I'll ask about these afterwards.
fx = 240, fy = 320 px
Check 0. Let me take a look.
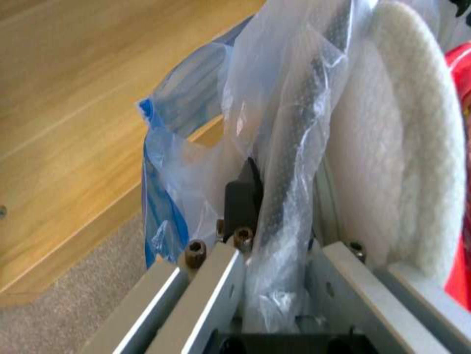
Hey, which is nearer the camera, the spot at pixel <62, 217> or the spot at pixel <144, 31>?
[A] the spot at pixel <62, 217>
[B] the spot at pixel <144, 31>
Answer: [A] the spot at pixel <62, 217>
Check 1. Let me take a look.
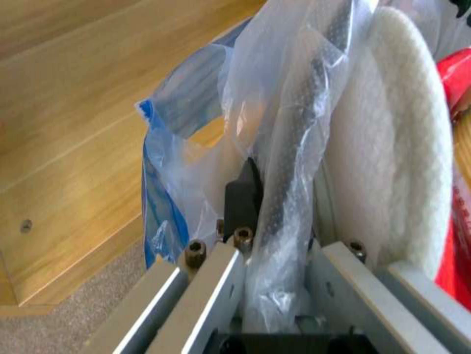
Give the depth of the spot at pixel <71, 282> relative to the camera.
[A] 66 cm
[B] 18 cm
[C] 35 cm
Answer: [C] 35 cm
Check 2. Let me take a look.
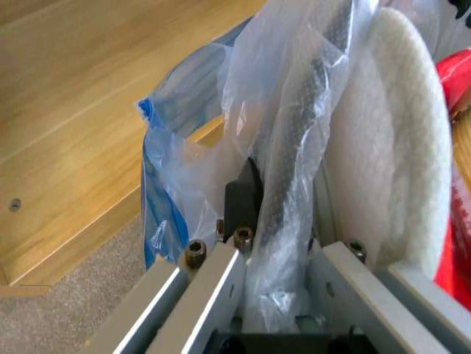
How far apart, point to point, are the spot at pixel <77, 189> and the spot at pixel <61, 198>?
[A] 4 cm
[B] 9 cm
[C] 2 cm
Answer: [C] 2 cm
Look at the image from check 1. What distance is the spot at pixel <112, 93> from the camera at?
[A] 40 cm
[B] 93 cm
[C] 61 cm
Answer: [A] 40 cm
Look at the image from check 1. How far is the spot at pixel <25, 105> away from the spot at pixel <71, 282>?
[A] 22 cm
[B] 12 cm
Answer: [A] 22 cm
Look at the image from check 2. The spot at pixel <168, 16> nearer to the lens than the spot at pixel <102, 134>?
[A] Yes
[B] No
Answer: [B] No
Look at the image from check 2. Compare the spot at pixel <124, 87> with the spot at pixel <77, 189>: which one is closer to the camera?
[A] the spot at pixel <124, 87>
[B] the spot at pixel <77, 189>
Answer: [B] the spot at pixel <77, 189>
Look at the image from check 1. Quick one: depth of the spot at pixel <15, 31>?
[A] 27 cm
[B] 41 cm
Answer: [B] 41 cm
